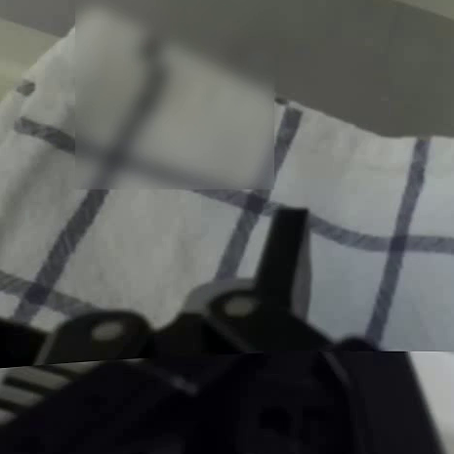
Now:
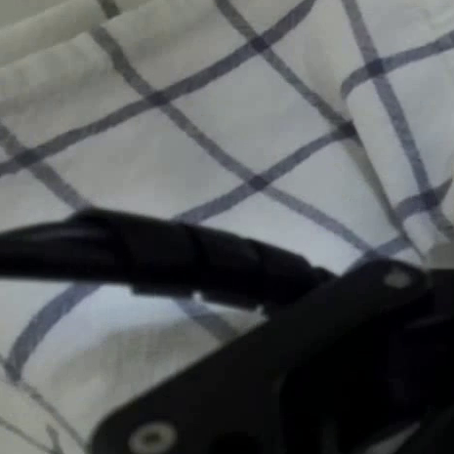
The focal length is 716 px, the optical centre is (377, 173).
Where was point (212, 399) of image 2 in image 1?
on the gripper
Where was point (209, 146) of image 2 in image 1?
out of view
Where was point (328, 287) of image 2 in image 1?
on the gripper
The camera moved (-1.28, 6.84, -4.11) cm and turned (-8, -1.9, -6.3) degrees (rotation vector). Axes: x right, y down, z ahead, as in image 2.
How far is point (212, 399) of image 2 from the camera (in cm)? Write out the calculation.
Match in image 1: it moves with the camera, so can't triangulate
Estimated depth ~ 9.5 cm
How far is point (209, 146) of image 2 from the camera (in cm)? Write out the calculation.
Match in image 1: out of view, so can't triangulate
Estimated depth ~ 18.4 cm
